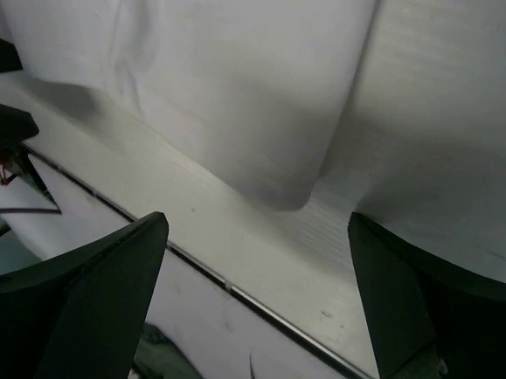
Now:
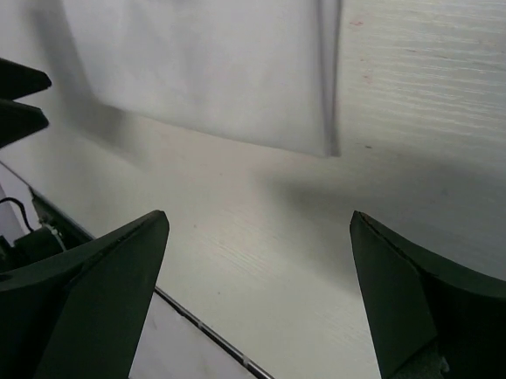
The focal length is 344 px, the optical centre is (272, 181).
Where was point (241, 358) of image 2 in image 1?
[222, 282]
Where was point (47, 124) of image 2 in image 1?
moved
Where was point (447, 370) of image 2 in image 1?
on the gripper
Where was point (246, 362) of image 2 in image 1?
[228, 287]
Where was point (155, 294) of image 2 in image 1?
[110, 209]
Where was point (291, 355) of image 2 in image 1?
[291, 285]
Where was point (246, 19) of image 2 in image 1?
out of view
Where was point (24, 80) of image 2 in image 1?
out of view
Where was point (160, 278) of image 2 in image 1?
[114, 190]
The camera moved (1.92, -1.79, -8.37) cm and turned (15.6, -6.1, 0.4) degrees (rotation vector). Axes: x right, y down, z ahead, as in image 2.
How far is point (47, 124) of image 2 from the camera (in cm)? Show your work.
Same point in image 1: it moved, so can't triangulate
Estimated depth ~ 22.9 cm
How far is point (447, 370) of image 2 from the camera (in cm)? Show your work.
Same point in image 1: it moves with the camera, so can't triangulate
Estimated depth ~ 7.2 cm
